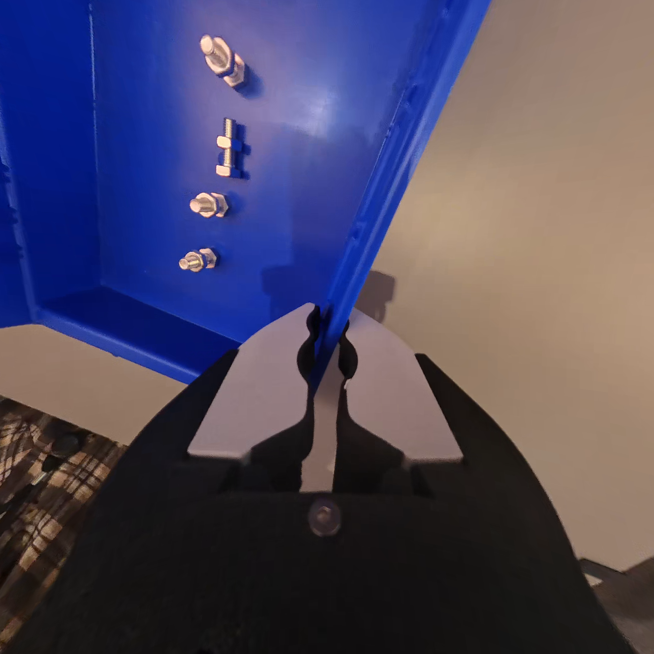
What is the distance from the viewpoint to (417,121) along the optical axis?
77 millimetres

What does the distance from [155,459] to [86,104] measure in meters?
0.229

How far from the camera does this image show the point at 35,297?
18.5cm

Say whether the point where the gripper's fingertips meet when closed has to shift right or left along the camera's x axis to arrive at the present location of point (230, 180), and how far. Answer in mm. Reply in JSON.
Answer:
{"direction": "left", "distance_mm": 62}

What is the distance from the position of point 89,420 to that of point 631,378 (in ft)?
1.699

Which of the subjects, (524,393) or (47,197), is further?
(524,393)

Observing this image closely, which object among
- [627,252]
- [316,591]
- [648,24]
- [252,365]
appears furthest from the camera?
[627,252]

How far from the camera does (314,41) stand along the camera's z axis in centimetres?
14.1

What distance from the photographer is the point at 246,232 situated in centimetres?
19.0

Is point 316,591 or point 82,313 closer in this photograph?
point 316,591

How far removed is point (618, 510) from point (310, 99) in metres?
0.406

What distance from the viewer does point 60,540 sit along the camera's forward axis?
1.131 feet

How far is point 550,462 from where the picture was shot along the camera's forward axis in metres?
0.236

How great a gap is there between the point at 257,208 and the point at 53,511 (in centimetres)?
47.6

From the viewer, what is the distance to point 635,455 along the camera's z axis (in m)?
0.218

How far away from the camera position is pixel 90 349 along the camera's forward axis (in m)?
0.275

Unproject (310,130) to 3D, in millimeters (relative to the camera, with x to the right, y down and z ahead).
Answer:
(-10, -113, 158)

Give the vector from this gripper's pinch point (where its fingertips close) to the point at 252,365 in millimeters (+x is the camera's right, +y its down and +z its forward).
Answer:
(-24, 22, -55)

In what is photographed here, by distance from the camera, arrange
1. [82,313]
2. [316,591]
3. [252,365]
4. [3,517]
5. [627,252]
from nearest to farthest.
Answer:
[316,591], [252,365], [627,252], [82,313], [3,517]

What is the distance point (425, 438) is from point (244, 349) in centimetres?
6.3

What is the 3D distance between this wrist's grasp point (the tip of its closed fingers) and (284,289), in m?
0.069

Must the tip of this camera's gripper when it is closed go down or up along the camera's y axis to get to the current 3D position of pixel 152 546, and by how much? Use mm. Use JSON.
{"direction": "down", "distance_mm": 45}

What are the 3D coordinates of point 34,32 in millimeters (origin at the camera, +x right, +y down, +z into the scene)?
(-148, -149, 139)

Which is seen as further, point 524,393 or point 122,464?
point 524,393

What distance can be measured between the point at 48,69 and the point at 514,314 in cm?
31.2

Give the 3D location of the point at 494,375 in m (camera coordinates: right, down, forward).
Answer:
(0.129, 0.037, 0.212)

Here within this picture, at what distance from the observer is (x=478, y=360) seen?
20.9cm
